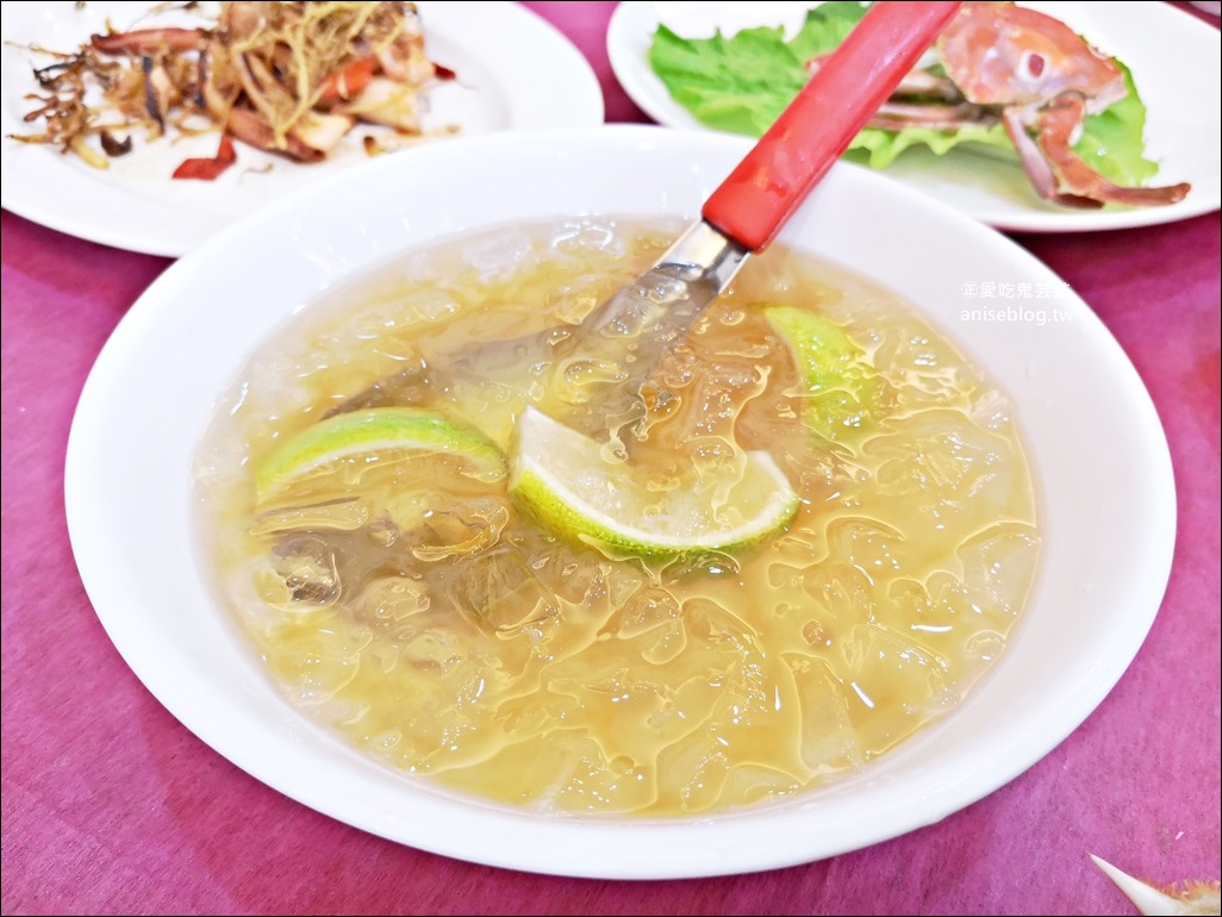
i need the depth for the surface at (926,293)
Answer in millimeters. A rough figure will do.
I'd estimate 278 millimetres.

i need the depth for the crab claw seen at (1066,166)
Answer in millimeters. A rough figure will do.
I'd estimate 346 millimetres.

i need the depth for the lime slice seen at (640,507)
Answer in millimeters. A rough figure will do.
I'd estimate 243 millimetres.

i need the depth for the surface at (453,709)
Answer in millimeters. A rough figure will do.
I'd estimate 213 millimetres.

